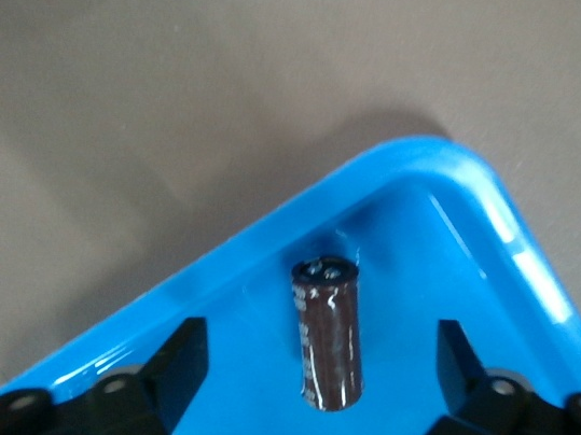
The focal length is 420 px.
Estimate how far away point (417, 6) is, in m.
0.166
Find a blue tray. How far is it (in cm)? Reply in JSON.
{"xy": [417, 211], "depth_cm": 18.4}
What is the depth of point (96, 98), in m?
0.178
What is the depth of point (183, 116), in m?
0.179
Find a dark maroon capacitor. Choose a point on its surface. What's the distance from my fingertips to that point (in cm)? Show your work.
Where the fingertips would meet: pixel (322, 344), depth ≈ 16.4 cm
Dark maroon capacitor: pixel (324, 281), depth ≈ 16.7 cm
Forward = object depth - fingertip depth = 16.7 - 16.4 = 0.3 cm
Right of the fingertips ≈ 0.1 cm
Down from the fingertips ≈ -2.4 cm
Distance = √(forward² + right² + down²) = √(0.3² + 0.1² + (-2.4)²) = 2.4 cm
